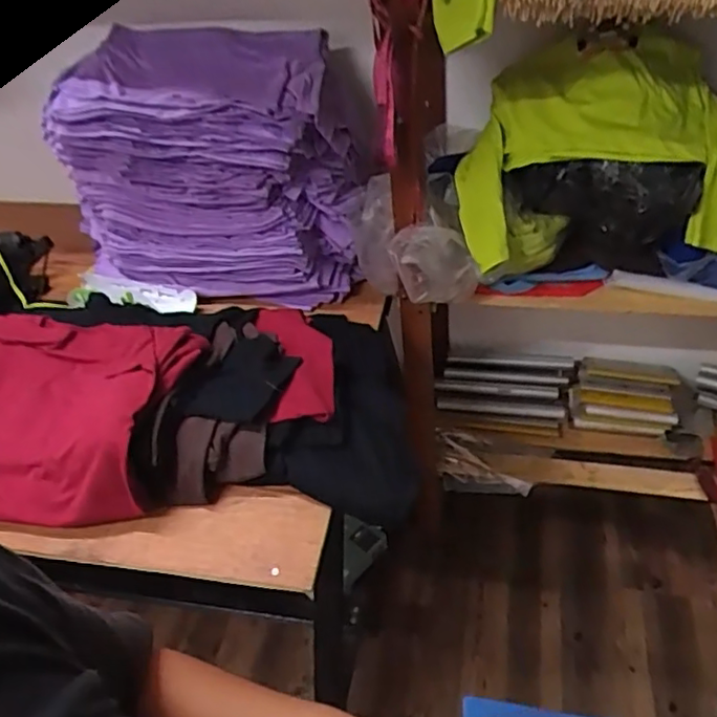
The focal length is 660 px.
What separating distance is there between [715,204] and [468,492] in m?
1.065

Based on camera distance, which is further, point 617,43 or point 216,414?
point 617,43

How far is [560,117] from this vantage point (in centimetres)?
99.7

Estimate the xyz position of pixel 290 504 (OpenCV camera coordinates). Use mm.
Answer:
(-94, 203, 916)

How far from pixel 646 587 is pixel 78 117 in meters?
1.617

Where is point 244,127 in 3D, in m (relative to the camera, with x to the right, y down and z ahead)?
(-0.181, -0.368, 1.050)

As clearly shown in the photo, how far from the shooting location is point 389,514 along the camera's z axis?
897 millimetres

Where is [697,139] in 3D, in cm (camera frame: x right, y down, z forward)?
(52.6, -33.9, 102.3)

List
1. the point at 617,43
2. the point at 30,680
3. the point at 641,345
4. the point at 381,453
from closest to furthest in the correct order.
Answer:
the point at 30,680 < the point at 381,453 < the point at 617,43 < the point at 641,345

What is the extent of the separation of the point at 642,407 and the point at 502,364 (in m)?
0.341

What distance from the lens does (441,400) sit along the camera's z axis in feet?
5.483

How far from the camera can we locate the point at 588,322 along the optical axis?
5.349 ft

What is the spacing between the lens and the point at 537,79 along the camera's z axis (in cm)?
110.4

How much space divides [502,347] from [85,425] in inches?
42.58

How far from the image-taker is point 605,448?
5.374ft

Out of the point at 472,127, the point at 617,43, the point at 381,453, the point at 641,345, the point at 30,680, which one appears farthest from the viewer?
the point at 641,345

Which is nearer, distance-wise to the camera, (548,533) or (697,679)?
(697,679)

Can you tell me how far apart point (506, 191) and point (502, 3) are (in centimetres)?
33.5

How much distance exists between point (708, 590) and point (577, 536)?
0.348 m

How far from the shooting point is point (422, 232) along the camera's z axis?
1.072 m

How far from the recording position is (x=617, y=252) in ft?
3.709

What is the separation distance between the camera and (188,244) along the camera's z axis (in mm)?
1246

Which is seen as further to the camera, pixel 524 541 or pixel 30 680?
pixel 524 541
